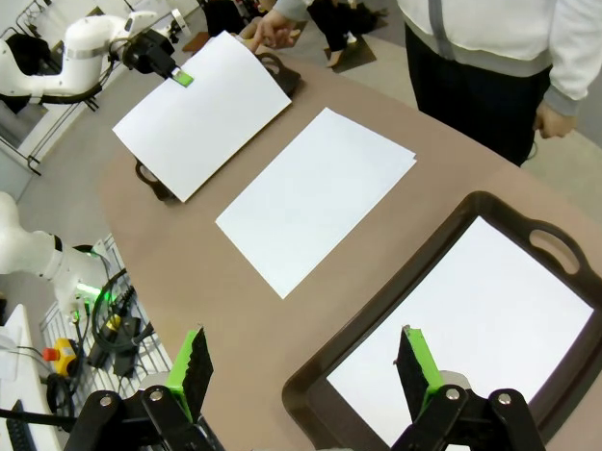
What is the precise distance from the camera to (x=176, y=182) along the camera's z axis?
2.103ft

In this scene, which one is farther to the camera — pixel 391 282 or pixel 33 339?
pixel 33 339

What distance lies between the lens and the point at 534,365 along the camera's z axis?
0.324 metres

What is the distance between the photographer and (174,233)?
64.2cm

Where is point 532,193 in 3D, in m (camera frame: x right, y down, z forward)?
(0.334, -0.048, 0.424)

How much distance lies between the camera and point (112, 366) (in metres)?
0.694

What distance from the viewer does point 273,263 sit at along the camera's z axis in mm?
530

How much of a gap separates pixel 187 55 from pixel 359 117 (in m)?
2.945

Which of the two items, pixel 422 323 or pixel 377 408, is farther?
pixel 422 323

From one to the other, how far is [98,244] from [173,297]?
0.515 metres

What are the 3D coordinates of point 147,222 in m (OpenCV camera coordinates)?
(-0.323, -0.007, 0.686)

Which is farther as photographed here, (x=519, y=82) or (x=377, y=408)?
(x=519, y=82)

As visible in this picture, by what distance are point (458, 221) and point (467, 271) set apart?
7.0 centimetres

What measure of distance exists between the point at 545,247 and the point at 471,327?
0.150m

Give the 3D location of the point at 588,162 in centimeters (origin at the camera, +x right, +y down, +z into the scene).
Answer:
(125.5, -28.2, 112.3)

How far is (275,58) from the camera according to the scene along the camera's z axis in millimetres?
736

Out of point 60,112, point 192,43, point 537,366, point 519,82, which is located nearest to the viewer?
point 537,366

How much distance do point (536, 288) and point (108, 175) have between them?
982 millimetres

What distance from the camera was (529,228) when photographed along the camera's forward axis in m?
0.387

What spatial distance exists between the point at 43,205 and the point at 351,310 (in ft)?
11.669

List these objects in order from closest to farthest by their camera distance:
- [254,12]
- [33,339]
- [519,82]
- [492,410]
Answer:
[492,410], [519,82], [33,339], [254,12]

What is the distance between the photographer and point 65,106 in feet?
10.687

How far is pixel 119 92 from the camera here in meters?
3.202
